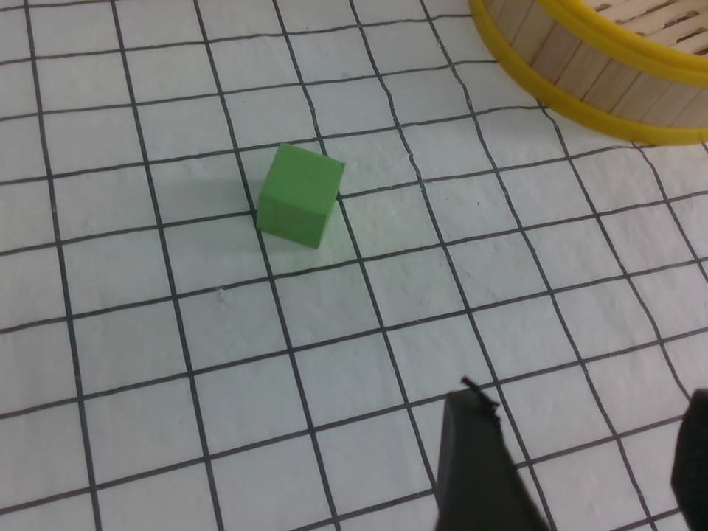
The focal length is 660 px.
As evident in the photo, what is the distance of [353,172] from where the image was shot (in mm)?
369

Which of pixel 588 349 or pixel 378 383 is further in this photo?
pixel 588 349

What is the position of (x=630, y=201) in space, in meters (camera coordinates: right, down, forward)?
(0.159, -0.037, 0.393)

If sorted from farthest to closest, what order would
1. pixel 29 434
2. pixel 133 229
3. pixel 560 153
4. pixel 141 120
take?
pixel 560 153
pixel 141 120
pixel 133 229
pixel 29 434

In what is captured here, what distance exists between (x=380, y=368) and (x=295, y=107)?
6.30 inches

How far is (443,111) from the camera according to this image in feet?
1.311

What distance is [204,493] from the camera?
283 mm

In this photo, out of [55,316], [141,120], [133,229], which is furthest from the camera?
[141,120]

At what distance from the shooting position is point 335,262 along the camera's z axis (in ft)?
1.126

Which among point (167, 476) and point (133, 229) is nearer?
point (167, 476)

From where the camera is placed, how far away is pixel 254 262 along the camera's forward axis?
335mm

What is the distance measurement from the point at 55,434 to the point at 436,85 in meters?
0.284

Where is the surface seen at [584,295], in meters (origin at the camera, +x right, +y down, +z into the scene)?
(0.122, 0.016, 0.360)

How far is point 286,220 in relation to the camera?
32.7 cm

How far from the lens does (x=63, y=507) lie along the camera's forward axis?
0.889 ft

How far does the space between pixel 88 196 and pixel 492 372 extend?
0.725ft

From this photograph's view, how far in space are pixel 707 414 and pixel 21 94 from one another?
0.359m

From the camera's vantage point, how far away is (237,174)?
356mm

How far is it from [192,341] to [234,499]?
74mm

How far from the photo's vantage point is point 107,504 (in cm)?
27.5

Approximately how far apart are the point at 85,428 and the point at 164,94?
187 millimetres

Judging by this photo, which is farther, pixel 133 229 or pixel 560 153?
pixel 560 153

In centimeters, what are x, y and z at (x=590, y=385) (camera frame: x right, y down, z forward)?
(11.8, 6.0, 33.7)
